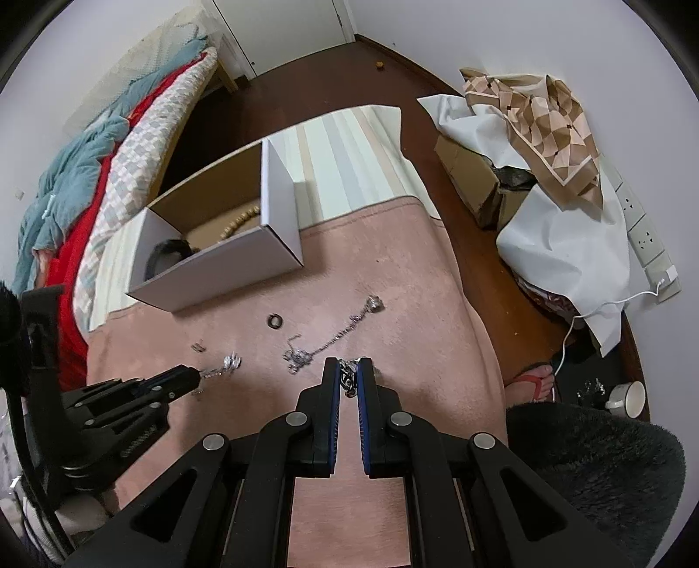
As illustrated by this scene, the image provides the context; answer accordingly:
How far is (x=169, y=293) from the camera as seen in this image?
229 mm

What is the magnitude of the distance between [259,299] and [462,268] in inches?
22.41

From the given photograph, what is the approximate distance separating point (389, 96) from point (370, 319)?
4.149 feet

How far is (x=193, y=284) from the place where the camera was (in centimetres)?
22.5

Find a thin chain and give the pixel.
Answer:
(338, 336)

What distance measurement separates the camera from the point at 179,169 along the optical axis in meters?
1.23

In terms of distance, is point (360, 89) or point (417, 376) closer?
point (417, 376)

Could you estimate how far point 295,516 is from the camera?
16.8 cm

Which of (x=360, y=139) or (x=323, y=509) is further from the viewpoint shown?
(x=360, y=139)

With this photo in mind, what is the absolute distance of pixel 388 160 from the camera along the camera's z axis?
27.0 centimetres

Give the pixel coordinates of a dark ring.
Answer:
(275, 321)

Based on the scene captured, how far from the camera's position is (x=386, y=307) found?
0.21 meters

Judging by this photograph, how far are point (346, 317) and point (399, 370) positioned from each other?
0.199ft

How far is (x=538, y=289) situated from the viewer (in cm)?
49.0

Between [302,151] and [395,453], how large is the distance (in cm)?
34.3

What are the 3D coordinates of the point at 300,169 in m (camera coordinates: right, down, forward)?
(-0.056, -0.153, 0.296)

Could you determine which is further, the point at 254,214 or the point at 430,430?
the point at 254,214

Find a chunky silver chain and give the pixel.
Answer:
(348, 377)

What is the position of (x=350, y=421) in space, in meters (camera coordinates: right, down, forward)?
(0.002, 0.095, 0.190)

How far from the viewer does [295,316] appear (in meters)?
0.23
